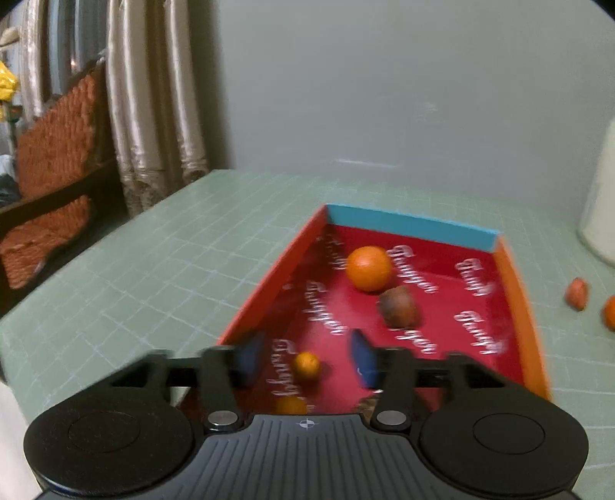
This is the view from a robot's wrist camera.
**Question:** Which has more distance from the camera: the spot at (126,301) or the spot at (497,67)?
**Answer:** spot at (497,67)

**Question:** What's the camera depth reading for the brown fruit at (400,307), in cm?
**Answer:** 19.2

**Question:** How far does the camera sit from the spot at (116,337), in cm?
**Answer:** 20.2

**Question:** Q: distance between the brown fruit at (400,307) and the spot at (208,312), in cm?
**Answer:** 15.2

**Question:** What's the range from the camera to the spot at (208,312), in cm?
**Answer:** 23.0

**Question:** Work out how far the spot at (415,77) is from the camera's viewpoint. Use cm.
**Answer:** 37.1

**Question:** How far does the spot at (421,83) lie from the point of view of this shot, in cm?
**Answer:** 37.4

**Question:** What distance is the spot at (209,404) from the camera at, in cm?
**Answer:** 6.5

